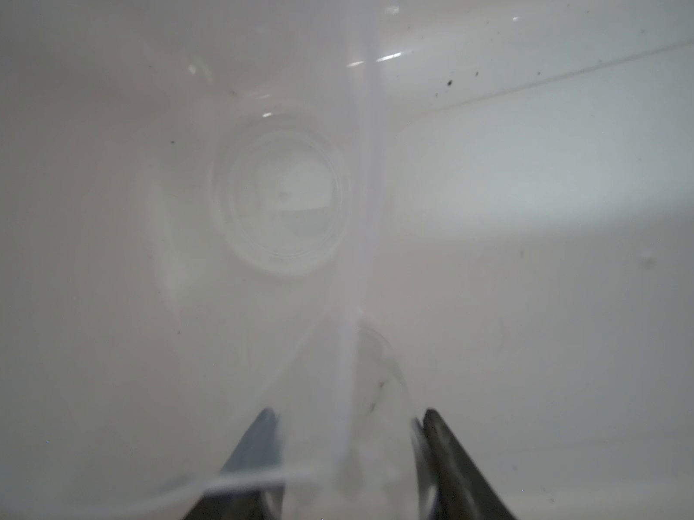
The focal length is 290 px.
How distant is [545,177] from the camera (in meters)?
0.109

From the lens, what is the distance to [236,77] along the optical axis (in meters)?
0.118

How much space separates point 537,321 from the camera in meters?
0.117

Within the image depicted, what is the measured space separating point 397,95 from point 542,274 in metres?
0.086

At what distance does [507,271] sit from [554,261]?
0.018 metres

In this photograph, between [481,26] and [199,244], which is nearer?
[481,26]

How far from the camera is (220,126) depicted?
12.2 centimetres

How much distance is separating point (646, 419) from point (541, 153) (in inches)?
4.28

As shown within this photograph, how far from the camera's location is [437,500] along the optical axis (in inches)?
3.04

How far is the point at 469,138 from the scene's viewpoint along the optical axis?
110mm

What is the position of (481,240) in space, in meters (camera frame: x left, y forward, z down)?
(-0.053, 0.115, -0.007)

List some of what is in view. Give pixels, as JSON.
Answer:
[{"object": "small clear vessel", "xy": [338, 387]}]

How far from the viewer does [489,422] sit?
12.5 centimetres

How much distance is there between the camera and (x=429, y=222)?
116 millimetres

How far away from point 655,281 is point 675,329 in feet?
0.064

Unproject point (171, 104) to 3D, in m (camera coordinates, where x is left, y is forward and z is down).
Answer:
(0.074, 0.123, -0.062)
